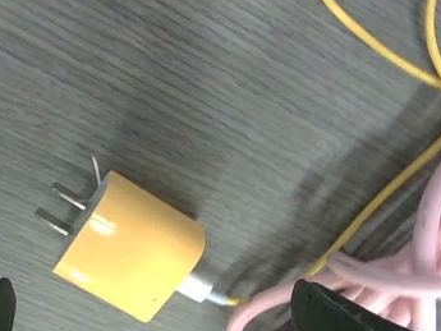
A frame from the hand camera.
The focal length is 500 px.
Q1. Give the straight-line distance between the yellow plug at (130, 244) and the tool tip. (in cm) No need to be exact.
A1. approx. 3cm

